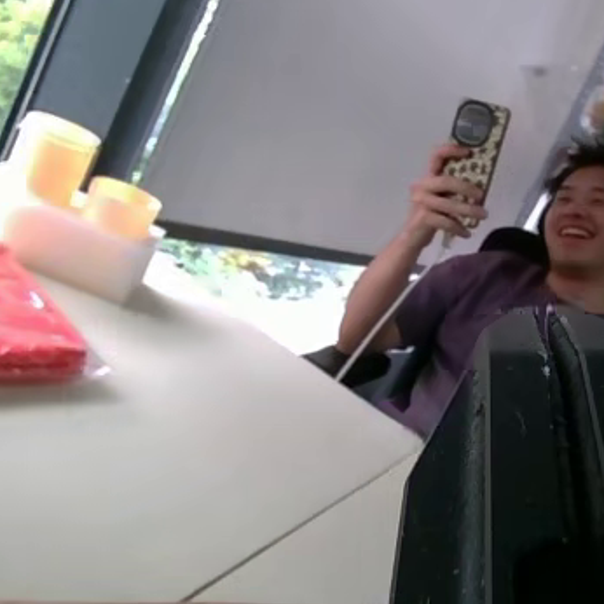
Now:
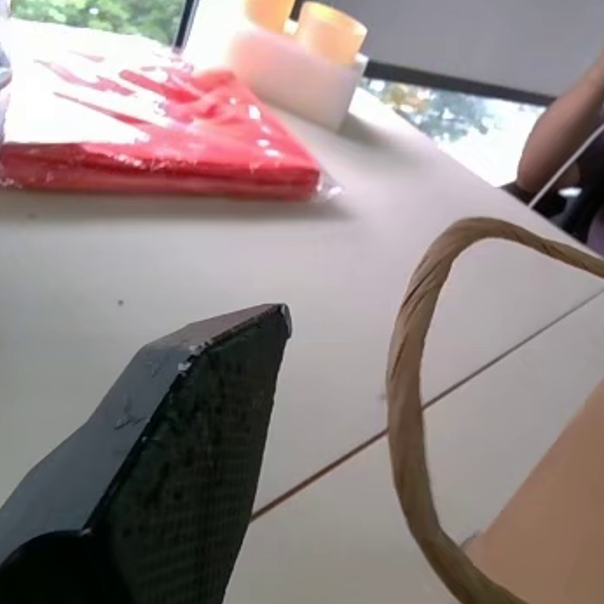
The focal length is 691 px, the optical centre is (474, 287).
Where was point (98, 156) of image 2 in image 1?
out of view
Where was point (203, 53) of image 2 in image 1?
out of view
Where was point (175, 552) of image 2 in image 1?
on the gripper
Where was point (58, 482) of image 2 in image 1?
on the gripper
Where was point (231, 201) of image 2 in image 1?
out of view
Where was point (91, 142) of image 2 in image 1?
out of view
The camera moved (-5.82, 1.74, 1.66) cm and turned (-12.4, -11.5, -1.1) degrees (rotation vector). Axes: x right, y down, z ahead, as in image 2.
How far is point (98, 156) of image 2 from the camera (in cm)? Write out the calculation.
Same point in image 1: out of view, so can't triangulate
Depth ≈ 36.9 cm
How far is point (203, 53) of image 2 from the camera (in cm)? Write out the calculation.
Same point in image 1: out of view, so can't triangulate
Depth ≈ 58.0 cm
